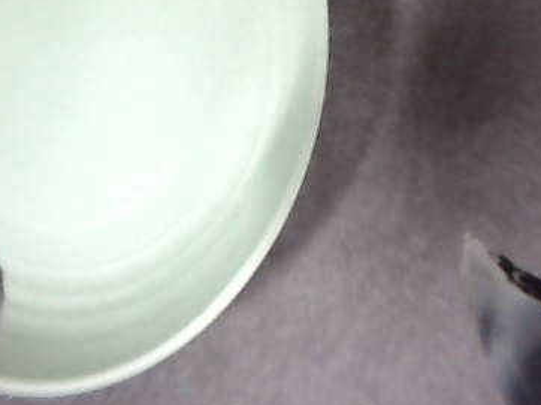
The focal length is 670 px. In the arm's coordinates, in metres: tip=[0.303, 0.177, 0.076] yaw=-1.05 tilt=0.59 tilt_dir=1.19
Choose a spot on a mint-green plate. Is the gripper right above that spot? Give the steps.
Mint-green plate: pixel (59, 26)
Spot straight below the gripper: (320, 244)
Offset right in the image ≈ -0.088 m
Offset up in the image ≈ 0.069 m
Image right, in the arm's axes = (cos(yaw), sin(yaw)) = (cos(-1.05), sin(-1.05)) = (0.498, -0.867)
Image up, in the arm's axes = (-sin(yaw), cos(yaw)) = (0.867, 0.498)
Move = offset right × image right + offset up × image up = -0.088 × (0.498, -0.867) + 0.069 × (0.867, 0.498) = (0.016, 0.111) m
Goal = tip + move = (0.303, 0.177) + (0.016, 0.111) = (0.319, 0.288) m
Length of the move = √(0.016² + 0.111²) = 0.112 m
Lined up (within 0.02 m)? 0.112 ≥ 0.02, so no
